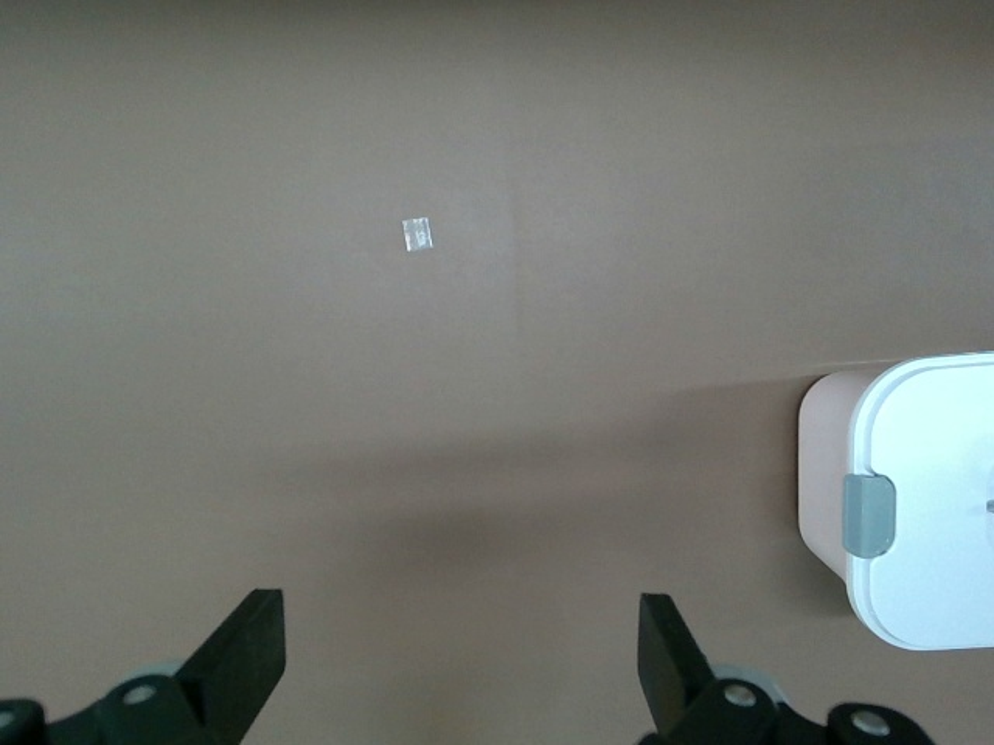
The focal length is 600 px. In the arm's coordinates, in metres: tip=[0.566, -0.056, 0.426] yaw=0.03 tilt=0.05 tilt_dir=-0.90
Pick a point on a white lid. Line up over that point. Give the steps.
White lid: at (923, 419)
Spot straight below the gripper: (479, 389)
Offset right in the image ≈ 0.339 m
Offset up in the image ≈ -0.013 m
Image right, in the arm's axes = (cos(yaw), sin(yaw)) = (cos(0.03), sin(0.03)) = (1.000, 0.030)
Image up, in the arm's axes = (-sin(yaw), cos(yaw)) = (-0.030, 1.000)
Move = offset right × image right + offset up × image up = 0.339 × (1.000, 0.030) + (-0.013) × (-0.030, 1.000) = (0.339, -0.003) m
Target = tip + move = (0.566, -0.056) + (0.339, -0.003) = (0.905, -0.059) m
Length of the move = √(0.339² + (-0.003)²) = 0.339 m
Lined up before the move (within 0.02 m)? 0.339 ≥ 0.02, so no
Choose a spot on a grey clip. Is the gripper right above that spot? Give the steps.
Grey clip: at (867, 495)
Spot straight below the gripper: (479, 389)
Offset right in the image ≈ 0.295 m
Offset up in the image ≈ -0.069 m
Image right, in the arm's axes = (cos(yaw), sin(yaw)) = (cos(0.03), sin(0.03)) = (1.000, 0.030)
Image up, in the arm's axes = (-sin(yaw), cos(yaw)) = (-0.030, 1.000)
Move = offset right × image right + offset up × image up = 0.295 × (1.000, 0.030) + (-0.069) × (-0.030, 1.000) = (0.297, -0.060) m
Target = tip + move = (0.566, -0.056) + (0.297, -0.060) = (0.863, -0.116) m
Length of the move = √(0.297² + (-0.060)²) = 0.303 m
Lined up (within 0.02 m)? 0.303 ≥ 0.02, so no
